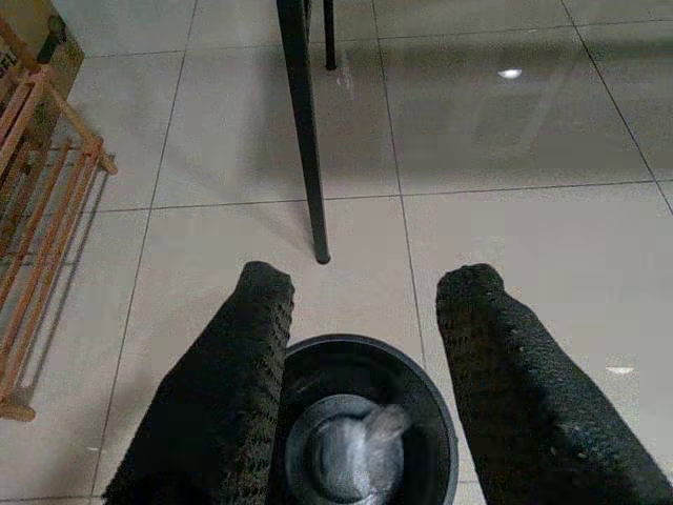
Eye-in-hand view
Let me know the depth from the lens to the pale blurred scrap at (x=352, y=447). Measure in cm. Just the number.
70.1
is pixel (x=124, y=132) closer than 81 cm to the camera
No.
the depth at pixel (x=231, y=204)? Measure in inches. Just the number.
37.6
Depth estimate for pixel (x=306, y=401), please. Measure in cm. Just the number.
68.5
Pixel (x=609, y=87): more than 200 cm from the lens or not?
No.
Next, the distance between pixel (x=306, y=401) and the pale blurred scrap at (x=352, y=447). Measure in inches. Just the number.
4.4
